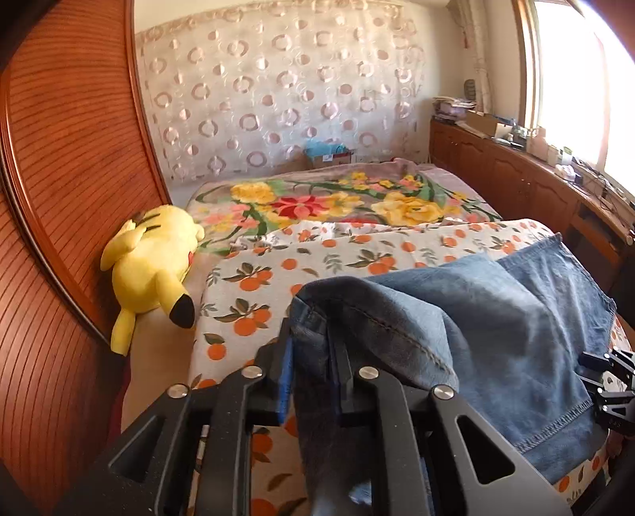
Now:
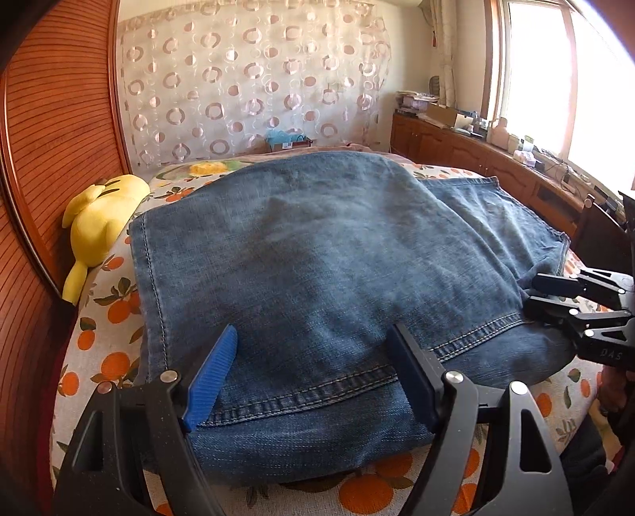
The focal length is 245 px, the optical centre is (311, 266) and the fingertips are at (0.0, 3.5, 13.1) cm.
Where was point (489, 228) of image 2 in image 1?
[557, 315]
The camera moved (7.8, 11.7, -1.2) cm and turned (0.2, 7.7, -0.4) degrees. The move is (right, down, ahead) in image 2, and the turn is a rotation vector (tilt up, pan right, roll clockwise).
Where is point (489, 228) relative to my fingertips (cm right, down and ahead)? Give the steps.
Same point in image 1: (557, 315)
Lens distortion: too large to triangulate
Depth by eye ≈ 23.5 cm
Right of the camera ≈ 21.5 cm
Down from the camera ≈ -4.5 cm
Offset = (right, down, depth) − fingertips = (21.5, -4.5, 23.5) − (0.0, 3.5, 13.1) = (21.5, -8.0, 10.4) cm
Would closing now pinch that exact spot? no
